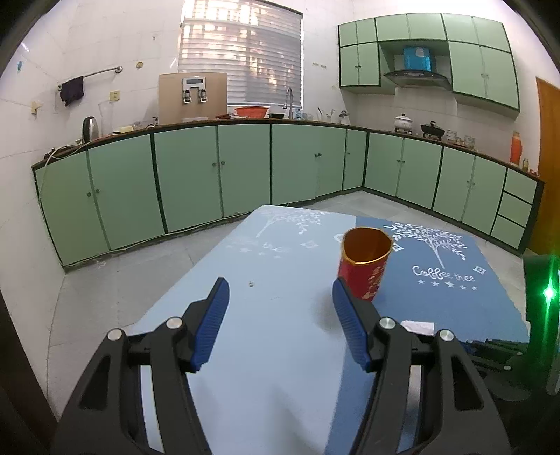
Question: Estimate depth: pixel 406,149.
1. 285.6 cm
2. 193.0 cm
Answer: 2.

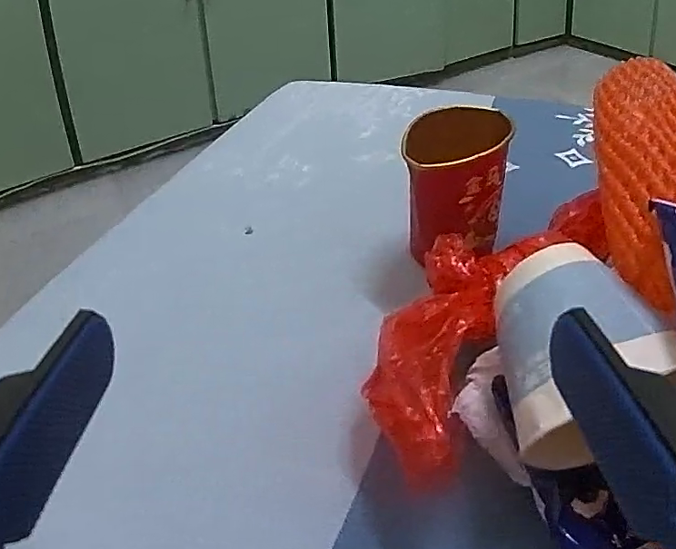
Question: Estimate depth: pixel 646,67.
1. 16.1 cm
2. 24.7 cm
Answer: 2.

